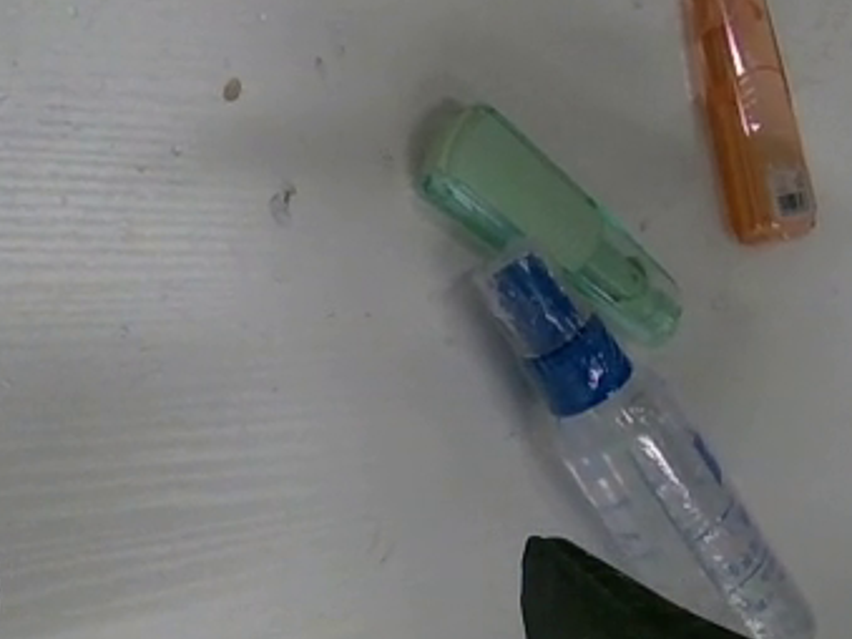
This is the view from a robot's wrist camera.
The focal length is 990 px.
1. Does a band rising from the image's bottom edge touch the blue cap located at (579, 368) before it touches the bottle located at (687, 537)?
no
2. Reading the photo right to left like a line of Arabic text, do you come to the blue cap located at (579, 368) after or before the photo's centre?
before
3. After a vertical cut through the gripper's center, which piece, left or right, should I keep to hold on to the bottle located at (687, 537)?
right
